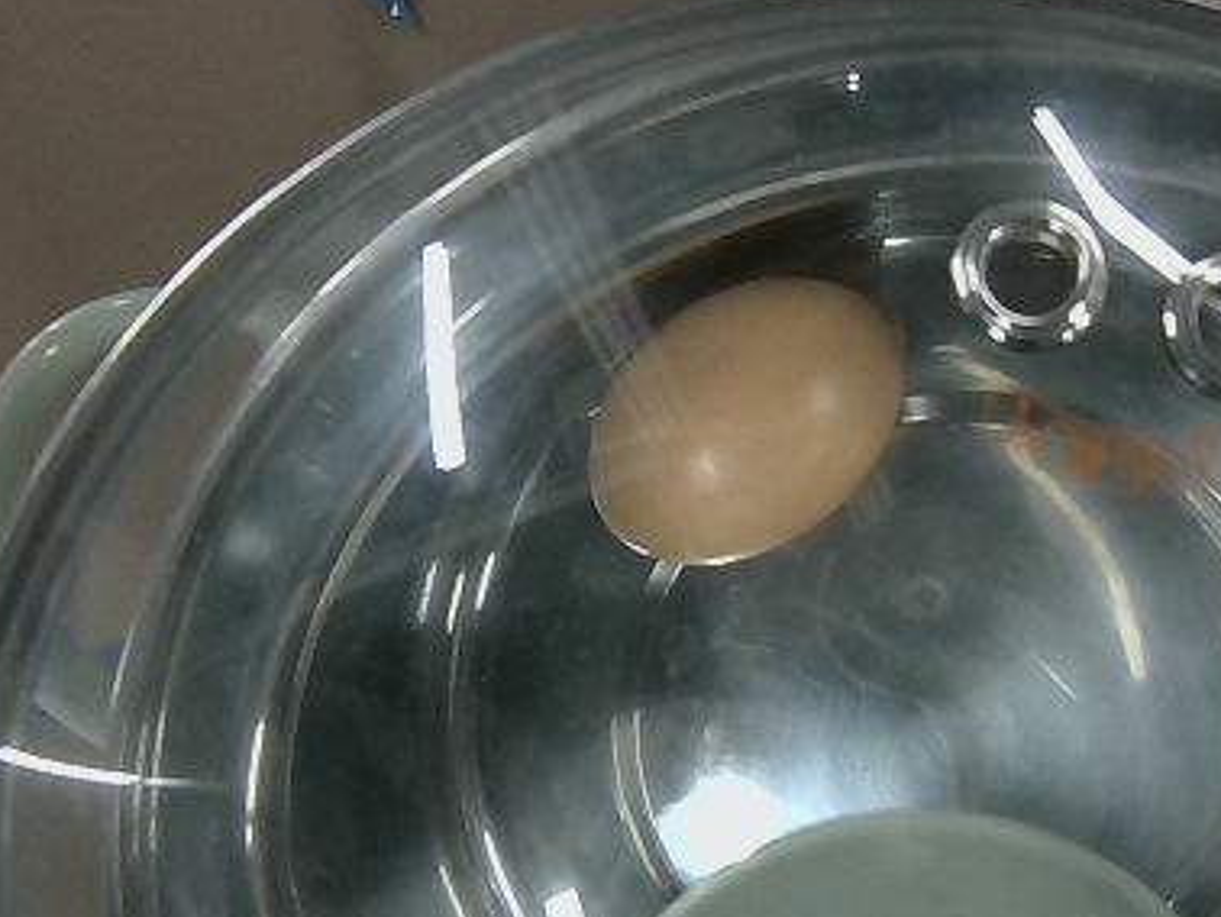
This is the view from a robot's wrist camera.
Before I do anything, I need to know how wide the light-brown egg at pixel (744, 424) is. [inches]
2.4 inches.
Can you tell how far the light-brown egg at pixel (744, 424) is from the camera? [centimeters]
24.9 centimeters.
